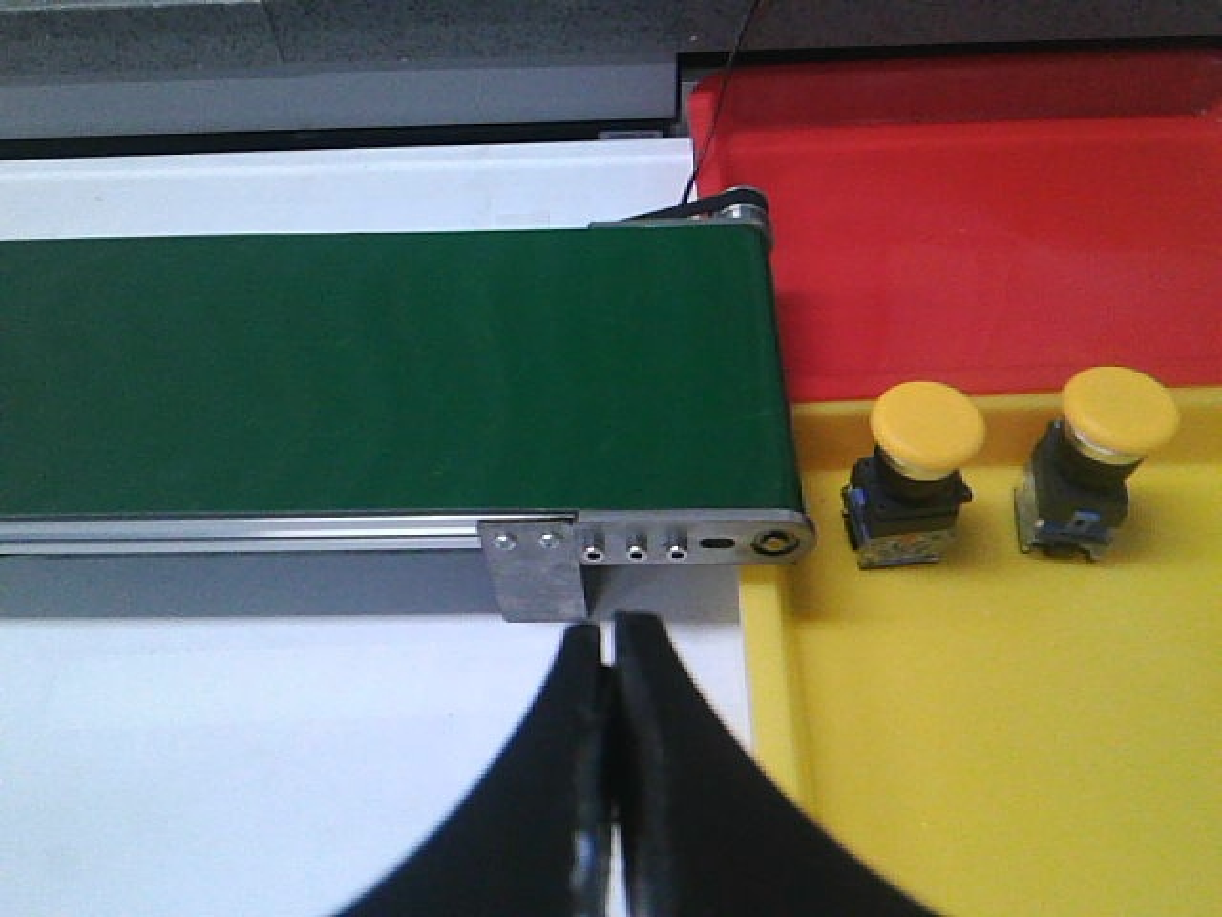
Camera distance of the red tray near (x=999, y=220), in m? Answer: Approximately 0.51 meters.
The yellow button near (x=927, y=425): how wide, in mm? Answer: I'd say 36 millimeters.
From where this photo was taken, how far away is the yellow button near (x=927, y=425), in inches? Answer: 13 inches from the camera.
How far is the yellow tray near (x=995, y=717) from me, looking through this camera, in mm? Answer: Around 335 millimeters.
